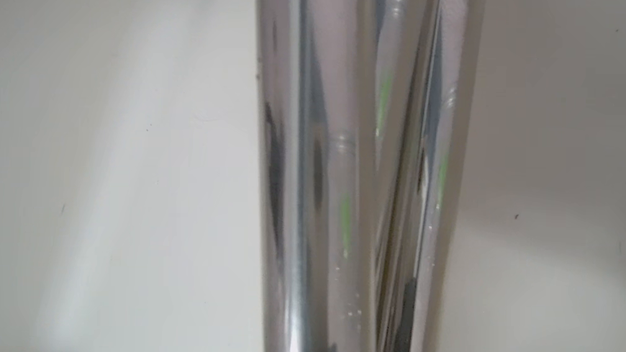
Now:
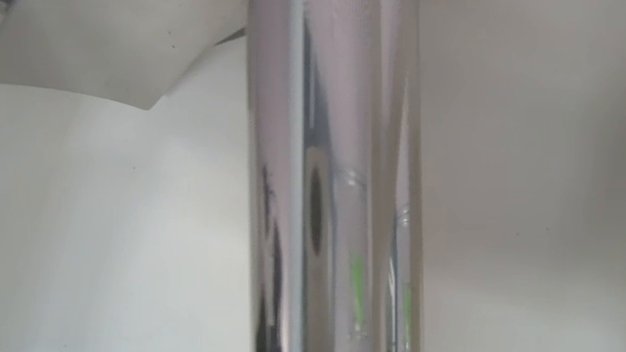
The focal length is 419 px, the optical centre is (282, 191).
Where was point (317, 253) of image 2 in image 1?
moved
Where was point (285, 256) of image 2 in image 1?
moved
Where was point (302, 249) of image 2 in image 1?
moved
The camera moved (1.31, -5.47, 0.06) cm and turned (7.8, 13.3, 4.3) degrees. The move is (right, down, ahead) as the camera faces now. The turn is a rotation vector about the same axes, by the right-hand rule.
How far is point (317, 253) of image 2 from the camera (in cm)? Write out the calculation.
Same point in image 1: it moved, so can't triangulate
Estimated depth ≈ 6.6 cm
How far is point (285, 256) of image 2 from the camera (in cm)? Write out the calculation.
Same point in image 1: it moved, so can't triangulate
Estimated depth ≈ 6.6 cm
